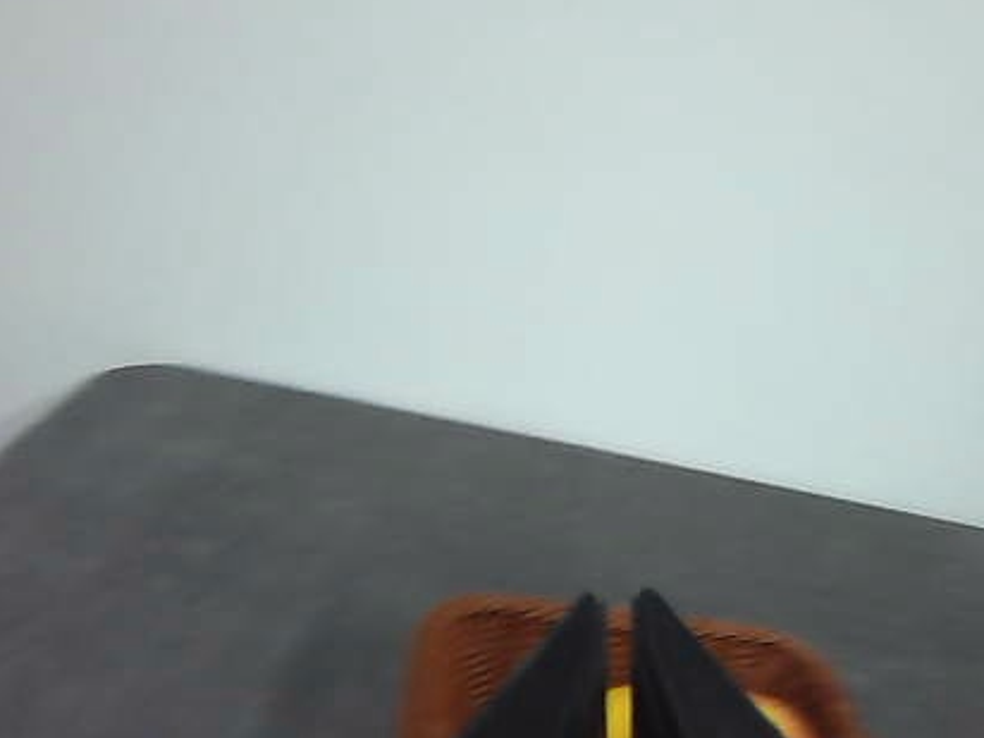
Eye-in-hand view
Input: If I'm the end effector, what's the offset to the wicker basket @ (476, 636) from my fingertips? Answer in a sentence.
Output: The arm brings its fingertips to the wicker basket @ (476, 636) by translating the gripper 6.6cm to the left, 21.9cm down and 31.5cm forward.
